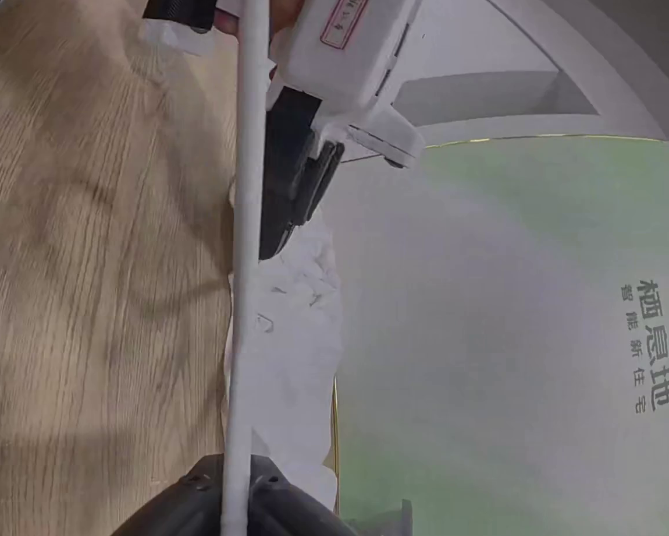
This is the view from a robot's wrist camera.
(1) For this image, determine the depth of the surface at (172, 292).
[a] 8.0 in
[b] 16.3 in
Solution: [a] 8.0 in
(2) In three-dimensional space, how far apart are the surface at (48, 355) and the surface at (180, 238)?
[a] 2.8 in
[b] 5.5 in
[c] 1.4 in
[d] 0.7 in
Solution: [b] 5.5 in
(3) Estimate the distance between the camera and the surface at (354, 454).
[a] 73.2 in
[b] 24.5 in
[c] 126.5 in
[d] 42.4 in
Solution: [b] 24.5 in
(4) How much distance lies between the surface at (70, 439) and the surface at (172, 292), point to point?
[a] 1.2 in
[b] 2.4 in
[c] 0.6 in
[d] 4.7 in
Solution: [d] 4.7 in
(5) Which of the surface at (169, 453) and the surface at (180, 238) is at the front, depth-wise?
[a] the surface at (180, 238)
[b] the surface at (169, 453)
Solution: [b] the surface at (169, 453)
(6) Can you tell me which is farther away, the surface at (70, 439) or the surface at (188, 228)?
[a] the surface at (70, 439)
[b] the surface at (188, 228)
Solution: [b] the surface at (188, 228)
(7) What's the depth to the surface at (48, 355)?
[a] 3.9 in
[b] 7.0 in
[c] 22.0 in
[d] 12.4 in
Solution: [a] 3.9 in
